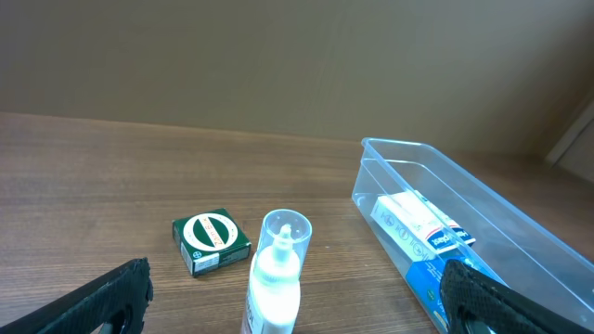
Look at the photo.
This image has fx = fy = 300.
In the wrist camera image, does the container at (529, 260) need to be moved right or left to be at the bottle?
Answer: left
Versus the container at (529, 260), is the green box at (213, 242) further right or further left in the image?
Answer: left
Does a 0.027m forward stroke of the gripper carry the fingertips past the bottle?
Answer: no
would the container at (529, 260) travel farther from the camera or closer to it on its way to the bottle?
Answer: closer
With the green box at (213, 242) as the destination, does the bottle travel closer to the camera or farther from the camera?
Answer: farther
